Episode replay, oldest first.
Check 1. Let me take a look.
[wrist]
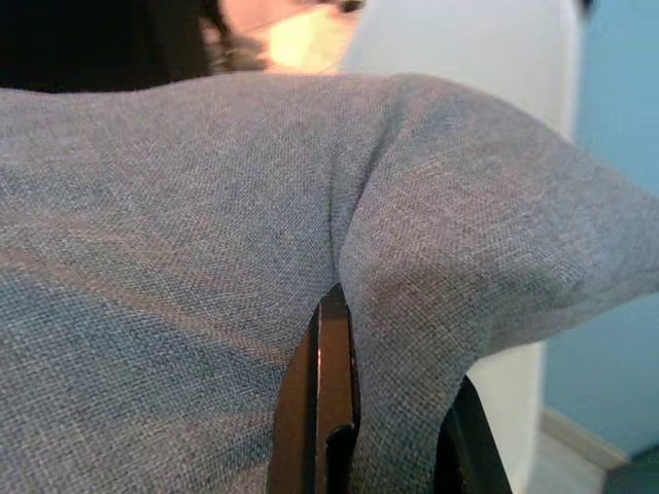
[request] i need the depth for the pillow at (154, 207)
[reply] 0.106 m.
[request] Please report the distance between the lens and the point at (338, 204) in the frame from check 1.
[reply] 0.115 m.
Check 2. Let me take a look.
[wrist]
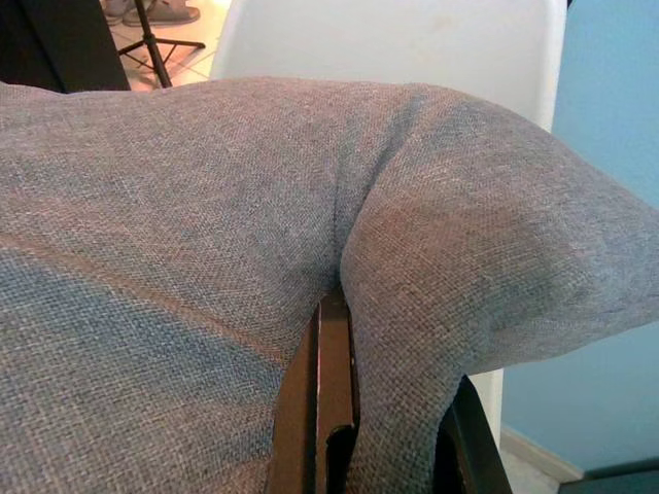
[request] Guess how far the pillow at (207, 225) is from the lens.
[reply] 0.101 m.
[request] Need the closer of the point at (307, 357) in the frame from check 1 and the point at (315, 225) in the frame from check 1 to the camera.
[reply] The point at (307, 357) in the frame from check 1.
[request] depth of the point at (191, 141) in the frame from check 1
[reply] 0.121 m.
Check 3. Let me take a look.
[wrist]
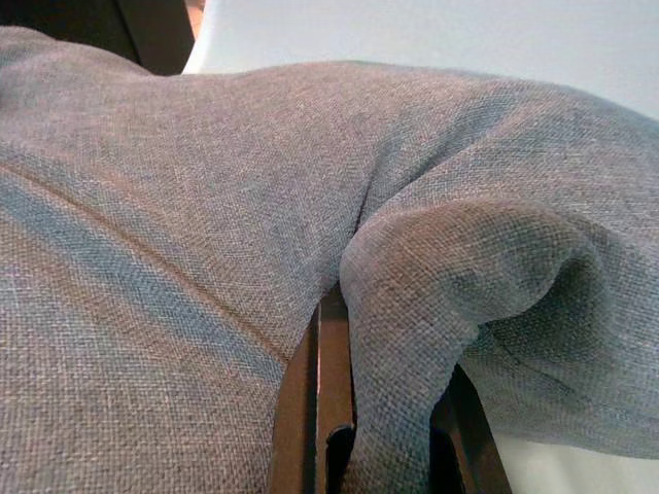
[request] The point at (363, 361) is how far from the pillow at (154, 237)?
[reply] 0.062 m.
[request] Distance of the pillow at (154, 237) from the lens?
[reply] 0.100 m.
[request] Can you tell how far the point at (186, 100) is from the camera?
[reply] 0.134 m.
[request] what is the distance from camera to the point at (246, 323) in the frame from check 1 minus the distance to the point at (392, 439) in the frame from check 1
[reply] 0.032 m.
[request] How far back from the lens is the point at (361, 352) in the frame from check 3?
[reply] 0.066 m.
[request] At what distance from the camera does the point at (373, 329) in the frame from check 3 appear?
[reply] 0.065 m.
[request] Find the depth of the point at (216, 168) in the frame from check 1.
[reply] 0.117 m.
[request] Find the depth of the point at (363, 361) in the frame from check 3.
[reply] 0.065 m.
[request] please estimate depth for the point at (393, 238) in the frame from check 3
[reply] 0.071 m.
